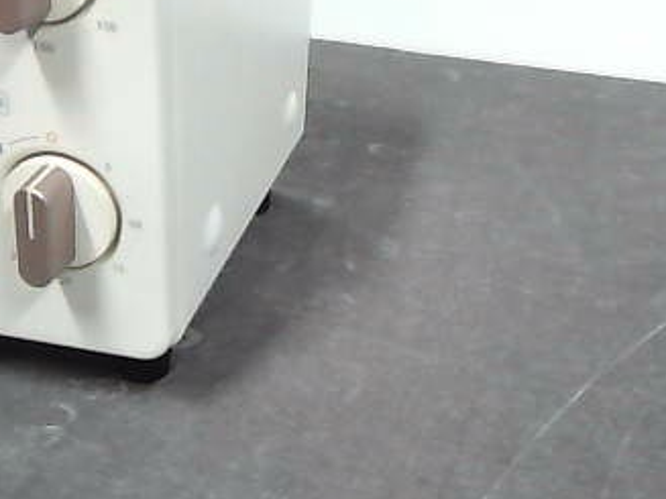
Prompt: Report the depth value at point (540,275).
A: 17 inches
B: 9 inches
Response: A

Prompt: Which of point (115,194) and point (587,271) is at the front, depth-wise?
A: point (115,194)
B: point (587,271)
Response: A

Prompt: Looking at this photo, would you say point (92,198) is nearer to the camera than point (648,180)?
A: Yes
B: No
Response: A

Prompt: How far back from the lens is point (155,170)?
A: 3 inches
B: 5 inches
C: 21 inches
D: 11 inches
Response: D

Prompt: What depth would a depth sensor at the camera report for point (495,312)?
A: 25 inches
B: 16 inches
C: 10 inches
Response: B

